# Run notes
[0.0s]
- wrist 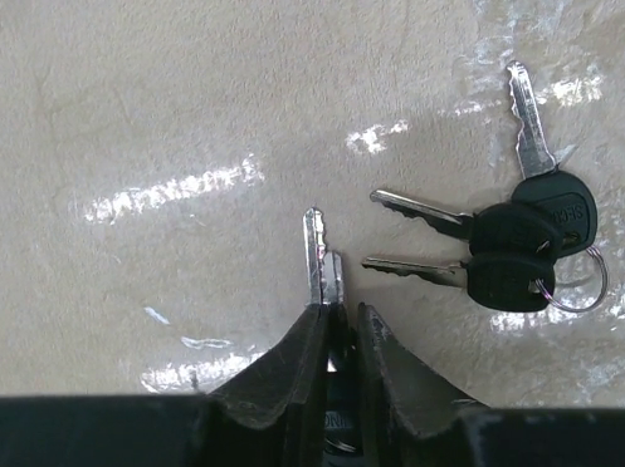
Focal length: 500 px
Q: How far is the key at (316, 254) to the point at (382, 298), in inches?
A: ~1.0 inches.
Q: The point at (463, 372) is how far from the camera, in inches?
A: ~5.9 inches.
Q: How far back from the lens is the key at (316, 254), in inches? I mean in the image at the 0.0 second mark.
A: ~6.1 inches.
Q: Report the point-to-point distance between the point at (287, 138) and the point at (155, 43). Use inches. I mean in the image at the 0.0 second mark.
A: ~2.0 inches.
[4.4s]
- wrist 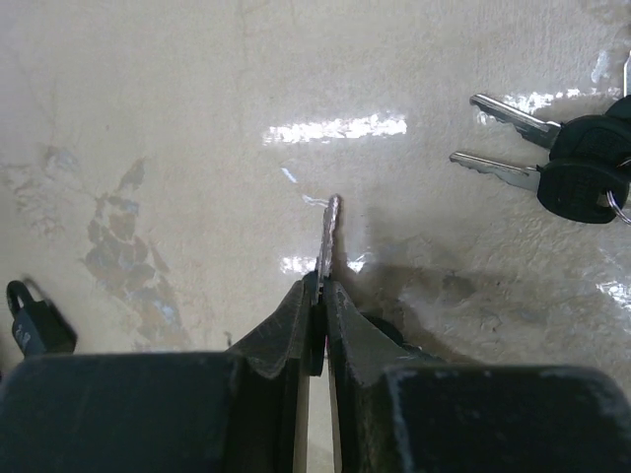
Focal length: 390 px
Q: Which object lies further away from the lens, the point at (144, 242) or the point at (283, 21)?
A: The point at (144, 242).
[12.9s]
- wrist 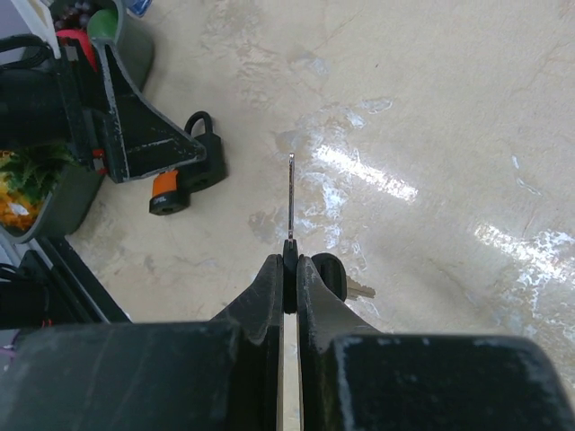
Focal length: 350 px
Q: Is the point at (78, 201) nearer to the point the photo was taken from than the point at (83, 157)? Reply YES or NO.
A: NO.
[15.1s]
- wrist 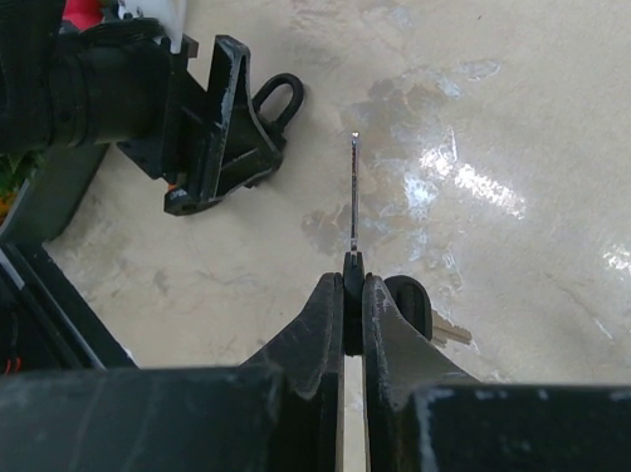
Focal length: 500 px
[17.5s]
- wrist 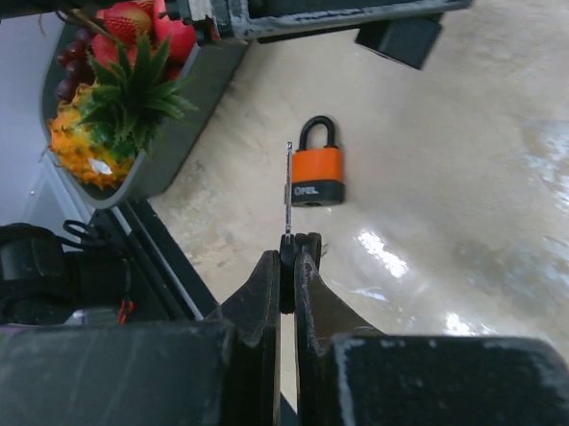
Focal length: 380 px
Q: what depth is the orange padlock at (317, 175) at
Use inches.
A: ~11.1 inches.
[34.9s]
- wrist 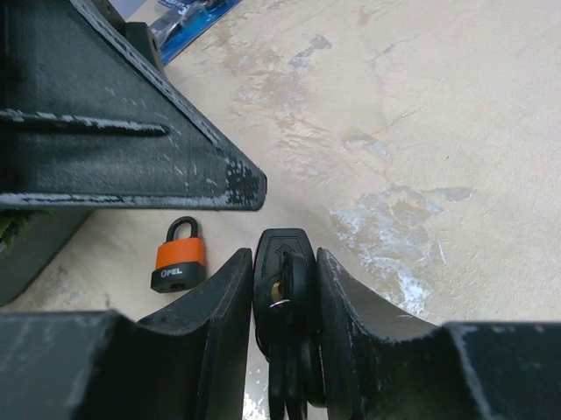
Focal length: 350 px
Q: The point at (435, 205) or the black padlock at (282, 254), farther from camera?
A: The point at (435, 205).
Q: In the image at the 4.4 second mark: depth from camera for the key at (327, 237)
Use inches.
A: ~6.8 inches.
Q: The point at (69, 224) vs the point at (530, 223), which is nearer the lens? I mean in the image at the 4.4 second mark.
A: The point at (530, 223).
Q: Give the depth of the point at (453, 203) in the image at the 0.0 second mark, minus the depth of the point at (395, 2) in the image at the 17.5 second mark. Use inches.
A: 0.9 inches.
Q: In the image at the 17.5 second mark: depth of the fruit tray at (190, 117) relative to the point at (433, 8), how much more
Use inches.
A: ~9.1 inches.
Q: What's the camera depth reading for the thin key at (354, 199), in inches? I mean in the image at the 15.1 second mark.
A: ~13.2 inches.
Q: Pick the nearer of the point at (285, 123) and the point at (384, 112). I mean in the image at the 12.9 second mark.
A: The point at (384, 112).
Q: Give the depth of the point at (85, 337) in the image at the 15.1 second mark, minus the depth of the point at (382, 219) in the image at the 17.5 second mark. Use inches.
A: 8.1 inches.
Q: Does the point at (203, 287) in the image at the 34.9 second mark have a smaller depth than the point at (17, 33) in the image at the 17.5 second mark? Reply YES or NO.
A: YES.
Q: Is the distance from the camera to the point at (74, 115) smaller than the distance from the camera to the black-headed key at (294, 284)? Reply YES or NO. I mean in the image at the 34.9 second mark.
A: YES.
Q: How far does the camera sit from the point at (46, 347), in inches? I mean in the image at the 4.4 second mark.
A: ~12.0 inches.
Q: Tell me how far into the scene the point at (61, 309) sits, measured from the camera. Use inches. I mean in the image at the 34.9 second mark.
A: ~13.1 inches.
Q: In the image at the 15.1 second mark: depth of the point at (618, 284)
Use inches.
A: ~9.4 inches.
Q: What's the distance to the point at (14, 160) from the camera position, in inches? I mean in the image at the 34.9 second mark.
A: ~3.8 inches.
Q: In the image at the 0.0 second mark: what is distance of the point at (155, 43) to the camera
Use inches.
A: ~6.1 inches.
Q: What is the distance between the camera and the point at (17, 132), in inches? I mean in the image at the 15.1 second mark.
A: ~9.6 inches.
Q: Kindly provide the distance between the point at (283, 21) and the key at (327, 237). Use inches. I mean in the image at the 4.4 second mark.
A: ~3.7 inches.
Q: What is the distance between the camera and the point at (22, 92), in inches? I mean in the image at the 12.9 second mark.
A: ~9.5 inches.
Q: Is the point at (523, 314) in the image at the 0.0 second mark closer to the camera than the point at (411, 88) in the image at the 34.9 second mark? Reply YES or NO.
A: YES.
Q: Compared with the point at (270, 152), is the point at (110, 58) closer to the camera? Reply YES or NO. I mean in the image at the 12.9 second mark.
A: YES.
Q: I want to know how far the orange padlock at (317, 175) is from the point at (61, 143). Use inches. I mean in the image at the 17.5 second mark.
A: ~9.7 inches.
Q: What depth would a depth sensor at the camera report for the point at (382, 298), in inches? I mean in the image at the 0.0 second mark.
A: ~6.0 inches.
